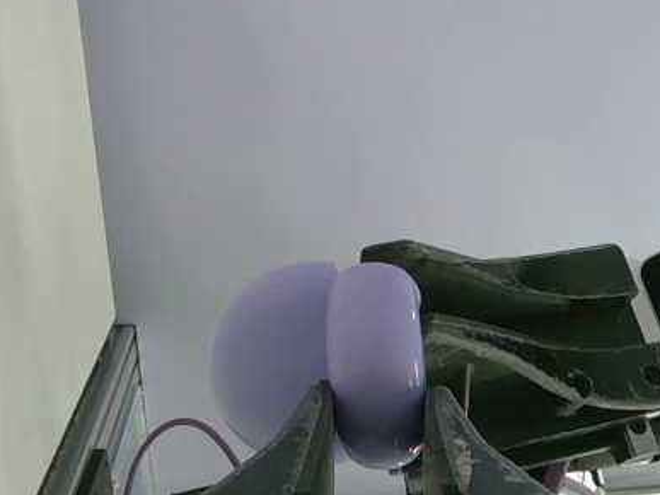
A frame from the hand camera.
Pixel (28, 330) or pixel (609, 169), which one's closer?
pixel (28, 330)
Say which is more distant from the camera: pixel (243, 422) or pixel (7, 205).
pixel (7, 205)
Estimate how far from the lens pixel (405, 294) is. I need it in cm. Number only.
14.0
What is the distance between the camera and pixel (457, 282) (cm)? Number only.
17.8
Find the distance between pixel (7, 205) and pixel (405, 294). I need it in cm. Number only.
35.3
